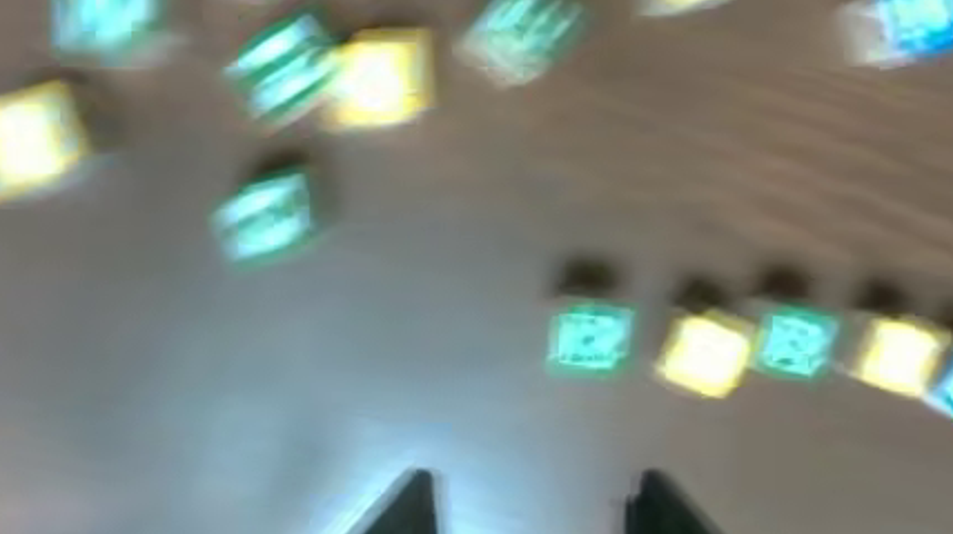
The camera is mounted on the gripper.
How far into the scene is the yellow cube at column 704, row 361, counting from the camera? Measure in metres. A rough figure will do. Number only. 0.32
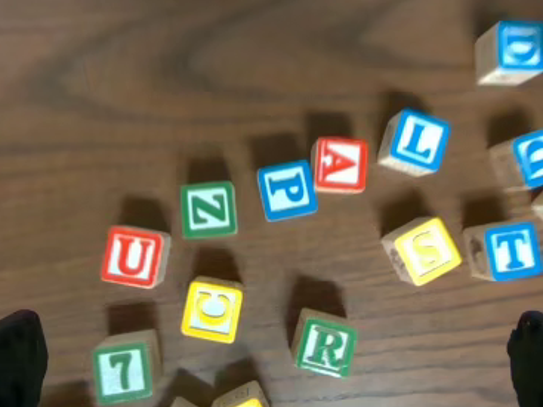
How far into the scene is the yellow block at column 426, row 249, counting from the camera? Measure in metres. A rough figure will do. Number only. 0.28
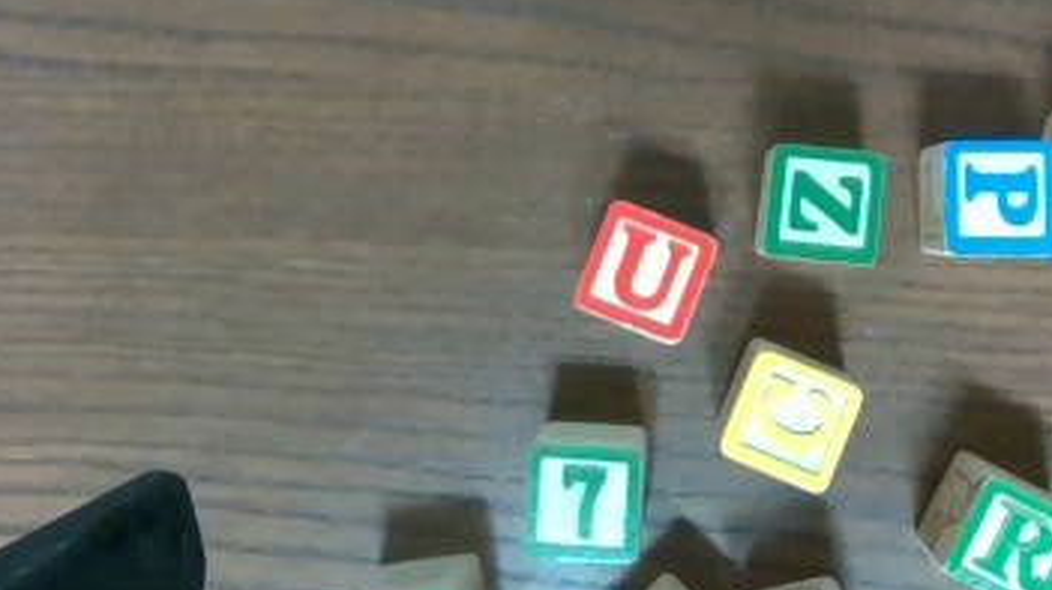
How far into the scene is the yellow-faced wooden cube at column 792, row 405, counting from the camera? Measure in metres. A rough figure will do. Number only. 0.25
